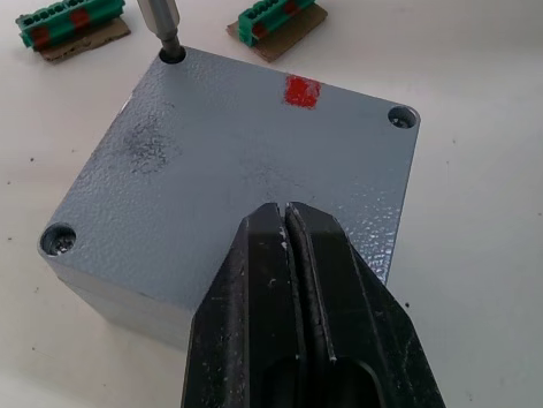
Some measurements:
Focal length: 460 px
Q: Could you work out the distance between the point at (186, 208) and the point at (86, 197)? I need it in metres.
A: A string stretched from the point at (186, 208) to the point at (86, 197) would measure 0.024 metres.
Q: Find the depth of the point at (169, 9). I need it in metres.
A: The z-distance from the camera to the point at (169, 9) is 0.112 metres.
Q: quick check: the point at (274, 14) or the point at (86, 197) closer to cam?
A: Comparing the point at (274, 14) with the point at (86, 197), the nearer to the camera is the point at (86, 197).
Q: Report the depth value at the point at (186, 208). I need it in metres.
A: The camera's distance to the point at (186, 208) comes out to 0.104 metres.
